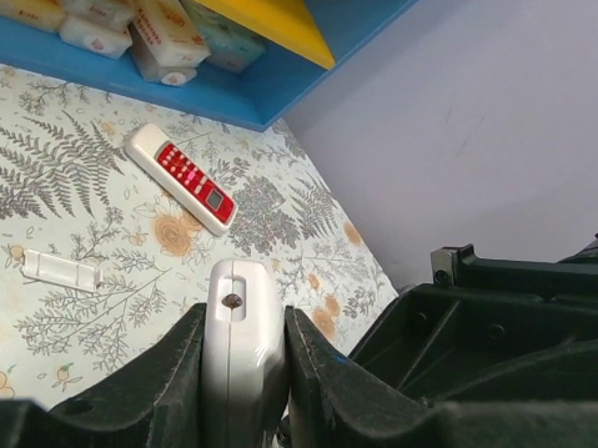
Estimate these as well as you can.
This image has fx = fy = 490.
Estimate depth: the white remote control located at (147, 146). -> 48.0 centimetres
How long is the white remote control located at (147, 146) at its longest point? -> 13.1 centimetres
